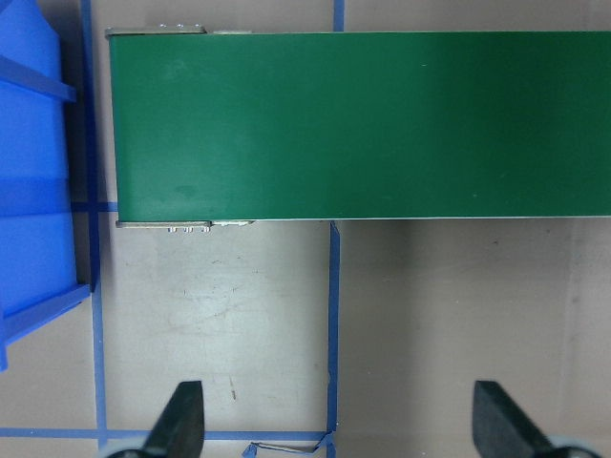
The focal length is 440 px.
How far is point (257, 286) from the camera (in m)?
0.448
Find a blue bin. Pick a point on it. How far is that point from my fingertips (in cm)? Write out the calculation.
Where the fingertips would meet: at (342, 389), depth ≈ 16.0 cm
Blue bin: at (39, 288), depth ≈ 37.8 cm
Forward = object depth - fingertip depth = 37.8 - 16.0 = 21.8 cm
Right of the fingertips ≈ -24.2 cm
Down from the fingertips ≈ -0.8 cm
Straight-line distance = sqrt(forward^2 + right^2 + down^2) = sqrt(21.8^2 + (-24.2)^2 + (-0.8)^2) = 32.6 cm
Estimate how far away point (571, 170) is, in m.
0.370
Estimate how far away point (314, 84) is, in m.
0.362
